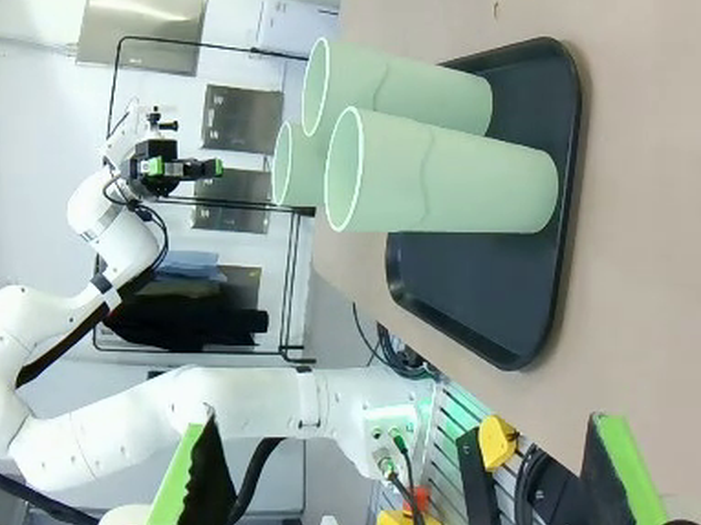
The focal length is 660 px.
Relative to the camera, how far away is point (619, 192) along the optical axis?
0.41 metres

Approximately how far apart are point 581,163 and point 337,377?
644 mm

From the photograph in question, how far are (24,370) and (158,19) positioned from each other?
11.130 ft

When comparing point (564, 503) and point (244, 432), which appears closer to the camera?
point (564, 503)

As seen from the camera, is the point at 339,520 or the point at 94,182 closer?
the point at 94,182

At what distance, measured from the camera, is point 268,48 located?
395.7 centimetres

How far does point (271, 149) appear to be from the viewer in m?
4.19

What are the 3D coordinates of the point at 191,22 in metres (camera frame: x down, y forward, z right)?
(-1.498, 3.922, -1.019)

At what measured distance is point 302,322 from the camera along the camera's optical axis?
4.42m

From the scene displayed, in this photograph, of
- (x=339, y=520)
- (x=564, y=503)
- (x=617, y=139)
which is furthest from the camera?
(x=339, y=520)

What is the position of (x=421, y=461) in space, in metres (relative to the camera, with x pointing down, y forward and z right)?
(0.307, 0.986, 0.107)

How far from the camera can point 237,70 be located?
404.8 centimetres

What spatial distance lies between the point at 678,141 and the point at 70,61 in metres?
4.11

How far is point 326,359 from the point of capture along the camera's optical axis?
3993 millimetres

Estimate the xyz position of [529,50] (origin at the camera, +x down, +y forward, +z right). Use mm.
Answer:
(-171, 501, 143)

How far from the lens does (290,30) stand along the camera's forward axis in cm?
394.7

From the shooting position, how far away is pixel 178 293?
417.0 cm

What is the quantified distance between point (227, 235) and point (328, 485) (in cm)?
169.1

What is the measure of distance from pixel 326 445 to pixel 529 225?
148.20 inches

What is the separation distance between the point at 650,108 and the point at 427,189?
0.16 metres

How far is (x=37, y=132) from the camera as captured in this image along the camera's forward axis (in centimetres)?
379.8

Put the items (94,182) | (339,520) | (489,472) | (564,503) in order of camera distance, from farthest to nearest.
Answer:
(339,520), (94,182), (489,472), (564,503)

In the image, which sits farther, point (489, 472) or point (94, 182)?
point (94, 182)
